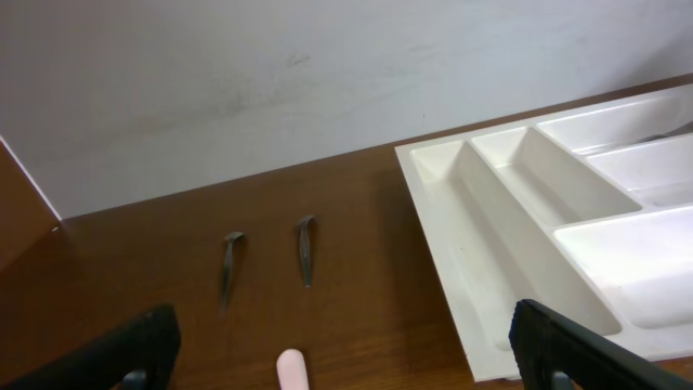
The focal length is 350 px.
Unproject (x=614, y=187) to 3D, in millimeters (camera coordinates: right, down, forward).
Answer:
(232, -7, 303)

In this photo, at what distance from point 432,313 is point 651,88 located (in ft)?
1.94

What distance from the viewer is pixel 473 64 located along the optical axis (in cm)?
57.7

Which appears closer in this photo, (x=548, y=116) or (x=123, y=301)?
(x=123, y=301)

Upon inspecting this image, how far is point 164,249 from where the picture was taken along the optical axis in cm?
48.1

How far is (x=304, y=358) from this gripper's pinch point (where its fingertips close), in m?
0.22

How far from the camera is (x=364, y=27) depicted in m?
0.54

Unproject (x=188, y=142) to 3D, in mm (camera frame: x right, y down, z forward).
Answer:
(-279, -94, 614)

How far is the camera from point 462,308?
22.6 centimetres

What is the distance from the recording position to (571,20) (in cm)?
55.2

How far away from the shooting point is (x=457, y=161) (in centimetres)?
45.6

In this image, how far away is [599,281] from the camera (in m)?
0.28

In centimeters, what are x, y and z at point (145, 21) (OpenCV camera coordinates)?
(-30.6, -26.4, 52.5)

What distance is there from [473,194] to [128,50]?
554mm

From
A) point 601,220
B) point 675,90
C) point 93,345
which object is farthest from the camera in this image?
point 675,90

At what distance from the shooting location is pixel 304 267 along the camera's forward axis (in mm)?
381

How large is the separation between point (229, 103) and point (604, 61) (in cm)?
63.4

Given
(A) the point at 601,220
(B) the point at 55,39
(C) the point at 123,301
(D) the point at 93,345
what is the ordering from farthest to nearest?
(B) the point at 55,39 > (C) the point at 123,301 > (A) the point at 601,220 > (D) the point at 93,345

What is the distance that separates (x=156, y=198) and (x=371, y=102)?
1.415 ft

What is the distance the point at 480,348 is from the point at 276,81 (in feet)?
1.65

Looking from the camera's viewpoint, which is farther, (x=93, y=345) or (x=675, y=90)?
(x=675, y=90)

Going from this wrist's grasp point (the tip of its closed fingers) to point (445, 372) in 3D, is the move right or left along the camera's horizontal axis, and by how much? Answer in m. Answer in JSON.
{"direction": "right", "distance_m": 0.071}

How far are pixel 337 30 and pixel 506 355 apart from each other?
0.50 m

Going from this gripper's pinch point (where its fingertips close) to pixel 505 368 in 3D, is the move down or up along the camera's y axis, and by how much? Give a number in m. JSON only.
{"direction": "down", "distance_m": 0.060}

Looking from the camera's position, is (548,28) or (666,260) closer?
(666,260)

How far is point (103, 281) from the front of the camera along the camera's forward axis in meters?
0.45

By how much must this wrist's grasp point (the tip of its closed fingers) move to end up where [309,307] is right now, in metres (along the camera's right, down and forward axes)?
(-0.036, 0.072, 0.238)
